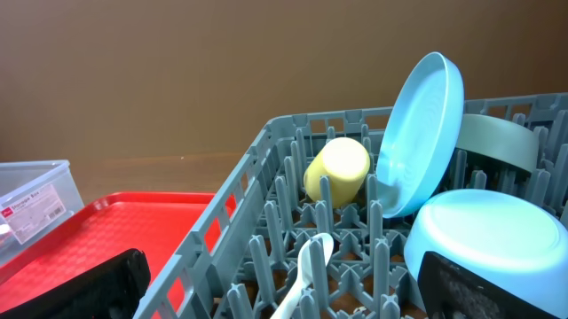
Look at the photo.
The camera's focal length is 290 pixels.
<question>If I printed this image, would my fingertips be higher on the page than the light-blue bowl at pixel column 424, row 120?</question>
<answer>No.</answer>
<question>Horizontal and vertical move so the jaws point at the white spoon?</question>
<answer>The end effector points straight at the white spoon after shifting 1 in right and 6 in down.</answer>
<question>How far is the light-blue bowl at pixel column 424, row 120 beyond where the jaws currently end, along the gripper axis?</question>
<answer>The forward offset of the light-blue bowl at pixel column 424, row 120 from the gripper's fingertips along the tool axis is 10 in.</answer>
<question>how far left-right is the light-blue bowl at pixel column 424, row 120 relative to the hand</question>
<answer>The TCP must translate sideways to align with the light-blue bowl at pixel column 424, row 120, by 7 in right.</answer>
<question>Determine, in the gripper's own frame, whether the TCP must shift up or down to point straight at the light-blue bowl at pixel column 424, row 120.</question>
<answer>In the gripper's own frame, the vertical direction toward the light-blue bowl at pixel column 424, row 120 is down.</answer>
